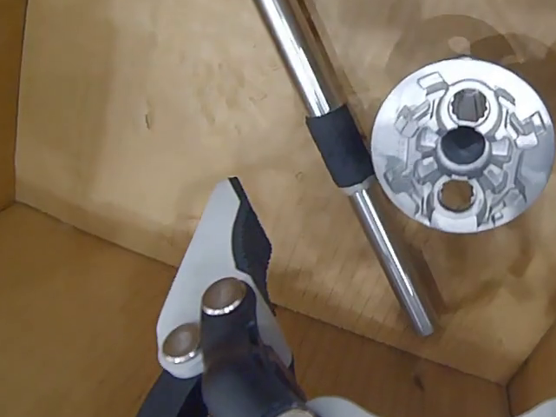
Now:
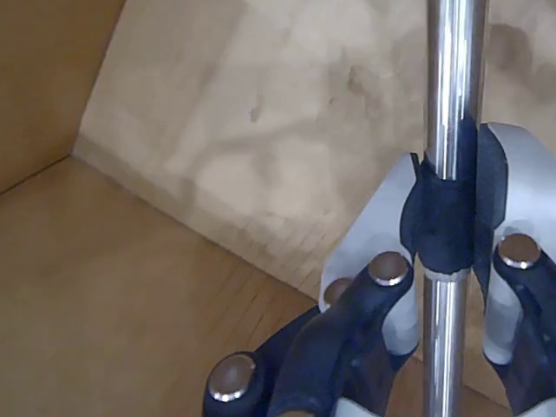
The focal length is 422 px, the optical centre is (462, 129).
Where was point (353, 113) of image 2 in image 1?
[232, 98]
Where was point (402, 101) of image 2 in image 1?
[271, 74]
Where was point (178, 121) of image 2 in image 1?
[88, 145]
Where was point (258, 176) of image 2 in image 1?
[168, 182]
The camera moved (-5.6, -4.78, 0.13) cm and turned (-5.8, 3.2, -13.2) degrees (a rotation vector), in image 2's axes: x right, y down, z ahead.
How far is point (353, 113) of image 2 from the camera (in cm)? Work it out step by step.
Same point in image 1: (232, 98)
Lens distortion: small
With the camera's turn undone = (232, 98) rotated by (5.8, -3.2, 13.2) degrees = (215, -4)
Disparity in x = 215 - 353 = -138 px
Pixels from centre = 215 - 462 = -247 px
Depth = (focal length * move right - pixels from centre * move ahead) / disparity = (422 * (-5.6) - (-247) * 0.13) / (-138) = (-2363.2 - (-32.11)) / (-138) = -2331.09 / (-138) = 16.9 cm
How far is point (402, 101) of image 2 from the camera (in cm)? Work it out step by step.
Same point in image 1: (271, 74)
Lens distortion: small
With the camera's turn undone = (271, 74) rotated by (5.8, -3.2, 13.2) degrees = (261, -19)
Disparity in x = 261 - 402 = -141 px
Pixels from centre = 261 - 462 = -201 px
Depth = (focal length * move right - pixels from centre * move ahead) / disparity = (422 * (-5.6) - (-201) * 0.13) / (-141) = (-2363.2 - (-26.13)) / (-141) = -2337.07 / (-141) = 16.6 cm
